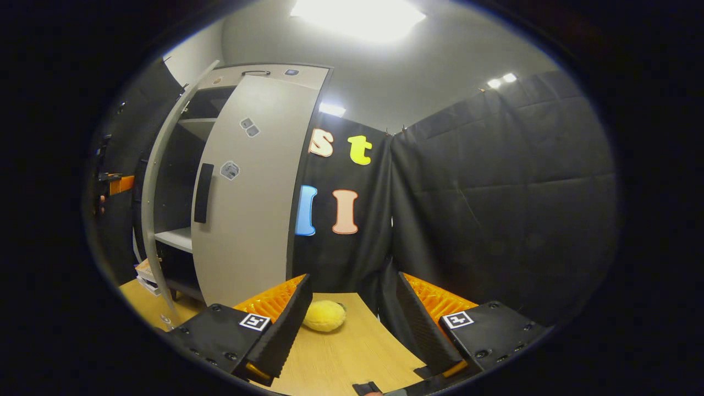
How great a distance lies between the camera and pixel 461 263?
0.653m

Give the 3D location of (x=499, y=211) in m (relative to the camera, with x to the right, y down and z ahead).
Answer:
(0.587, 0.044, 0.515)

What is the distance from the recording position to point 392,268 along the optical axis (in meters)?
1.099

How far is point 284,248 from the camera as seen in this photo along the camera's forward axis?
426 millimetres

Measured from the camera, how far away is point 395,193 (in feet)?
3.912

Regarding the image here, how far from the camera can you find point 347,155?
3.859 ft

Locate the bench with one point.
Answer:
[341, 357]

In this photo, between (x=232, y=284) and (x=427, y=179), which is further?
(x=427, y=179)

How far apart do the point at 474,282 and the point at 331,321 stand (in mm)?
618

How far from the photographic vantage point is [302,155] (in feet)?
1.442

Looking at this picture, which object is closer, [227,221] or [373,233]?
[227,221]

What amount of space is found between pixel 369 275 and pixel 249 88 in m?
1.291

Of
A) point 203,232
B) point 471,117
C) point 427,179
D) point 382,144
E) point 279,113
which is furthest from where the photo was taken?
point 382,144

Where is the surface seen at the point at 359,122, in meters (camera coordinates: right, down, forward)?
(0.063, -0.789, 1.394)

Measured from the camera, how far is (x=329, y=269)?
39.67 inches

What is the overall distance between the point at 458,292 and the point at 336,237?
0.782 metres

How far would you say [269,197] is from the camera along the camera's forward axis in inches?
16.23

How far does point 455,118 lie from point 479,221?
0.646 meters
